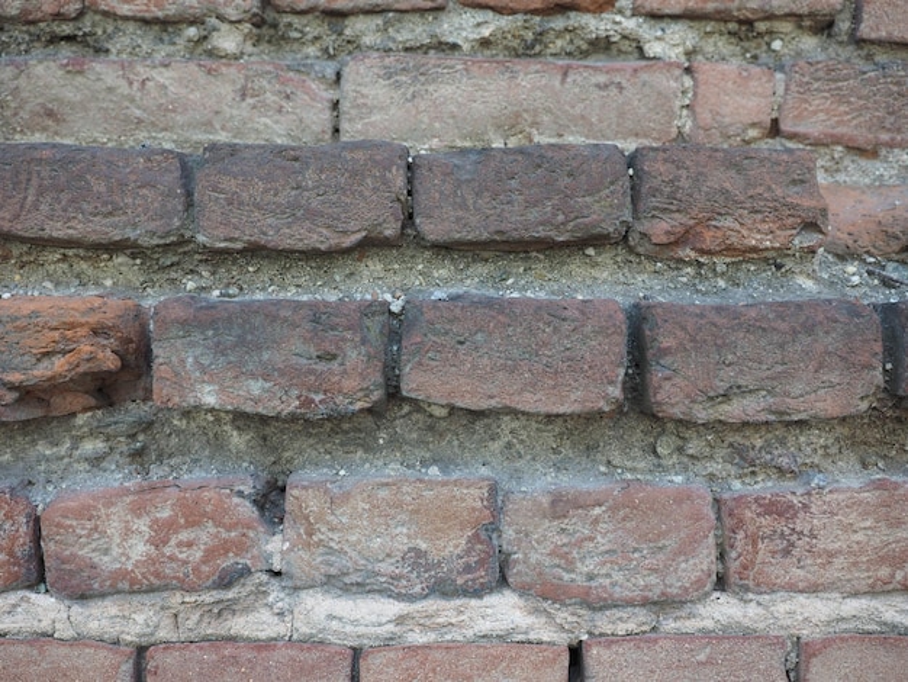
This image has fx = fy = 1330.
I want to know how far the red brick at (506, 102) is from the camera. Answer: 37.4 inches.
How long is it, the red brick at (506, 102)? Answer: 9.4 inches.
